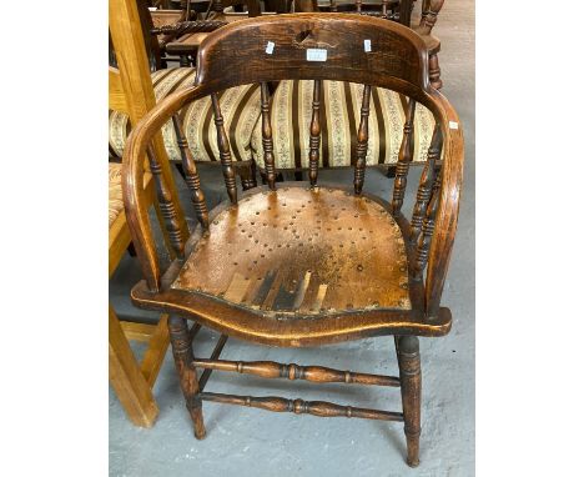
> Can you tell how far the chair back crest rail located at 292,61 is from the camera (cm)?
160.6
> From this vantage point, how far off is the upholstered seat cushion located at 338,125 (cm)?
192.9
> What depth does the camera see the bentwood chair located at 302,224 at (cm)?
163.0
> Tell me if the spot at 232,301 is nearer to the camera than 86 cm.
No.
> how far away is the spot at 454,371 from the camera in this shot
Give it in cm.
187.9
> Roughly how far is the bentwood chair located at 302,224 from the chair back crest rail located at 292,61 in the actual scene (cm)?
32.5
